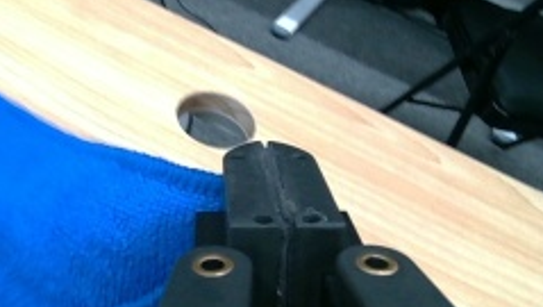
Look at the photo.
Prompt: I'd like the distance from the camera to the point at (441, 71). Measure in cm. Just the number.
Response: 110.5

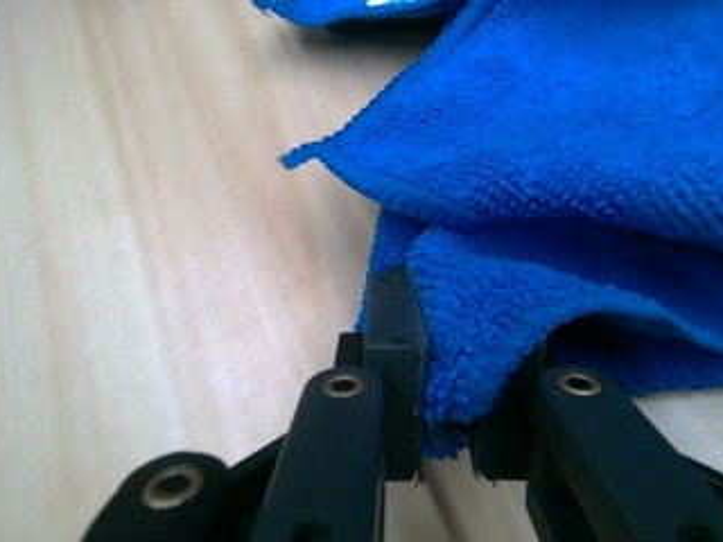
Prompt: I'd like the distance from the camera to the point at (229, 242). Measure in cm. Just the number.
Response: 13.5

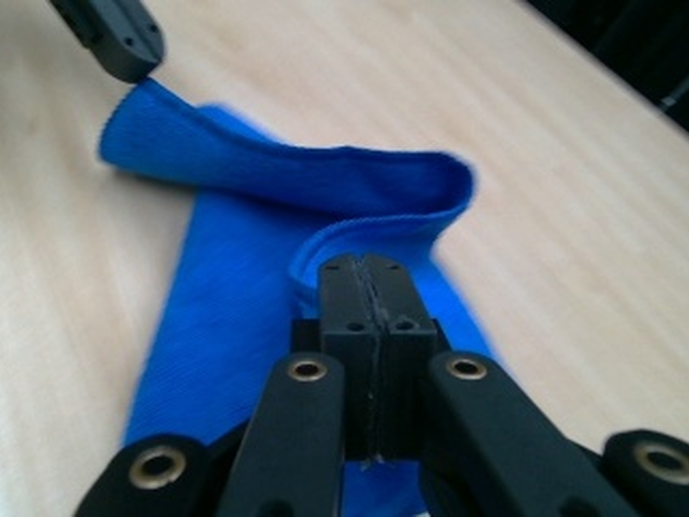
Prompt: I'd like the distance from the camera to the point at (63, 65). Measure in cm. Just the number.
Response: 24.0

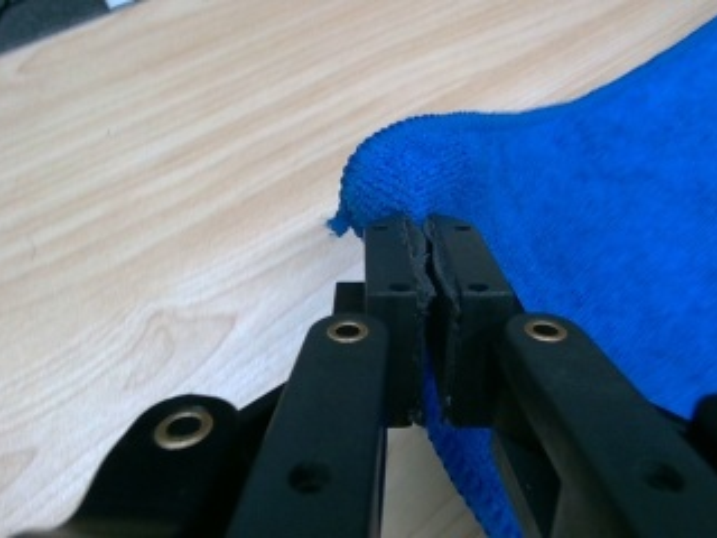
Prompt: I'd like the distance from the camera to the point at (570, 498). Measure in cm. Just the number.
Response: 5.5

